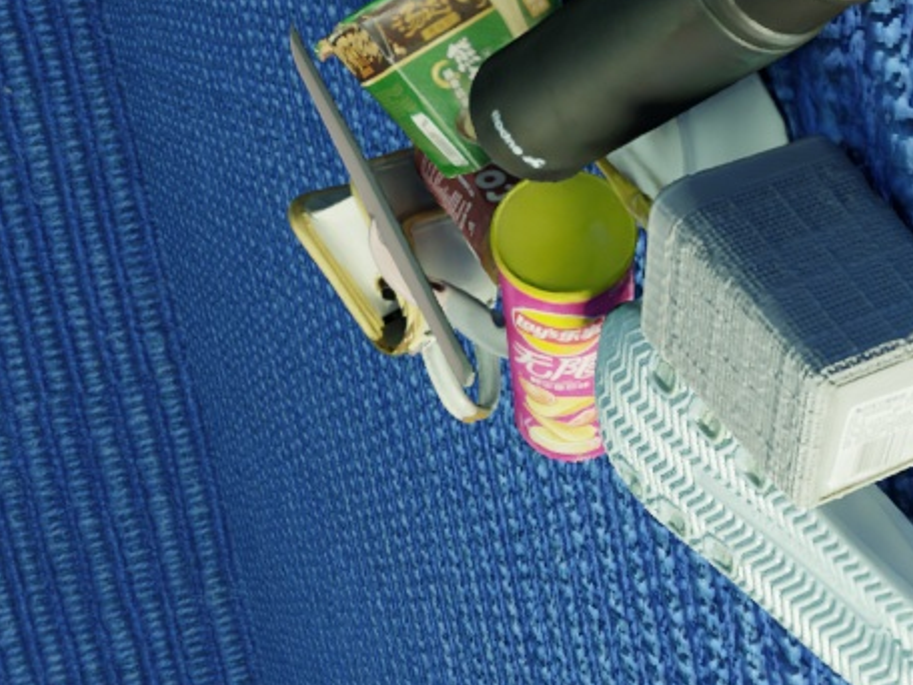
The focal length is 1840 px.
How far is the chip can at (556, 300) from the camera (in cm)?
96.7
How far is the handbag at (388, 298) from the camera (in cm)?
117.3
